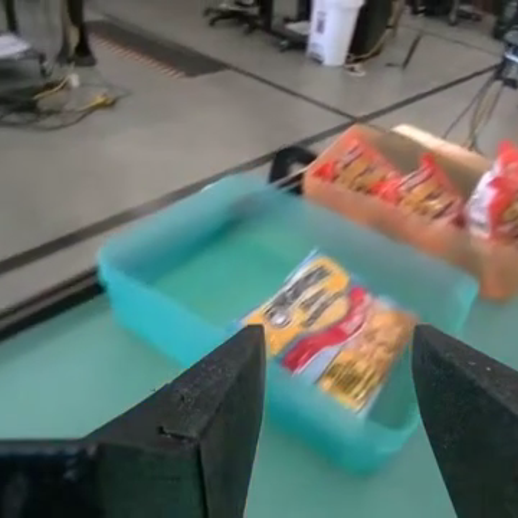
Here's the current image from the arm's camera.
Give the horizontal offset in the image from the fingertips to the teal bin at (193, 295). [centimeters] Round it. I need to move sideways to line up with the teal bin at (193, 295), and the move is 10 cm to the left.
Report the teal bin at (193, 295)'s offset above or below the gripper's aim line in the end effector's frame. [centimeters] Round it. The TCP, moving up or down in the gripper's own frame to center on the teal bin at (193, 295), needs to go 11 cm down.
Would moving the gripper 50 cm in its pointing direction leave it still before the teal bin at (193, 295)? No.
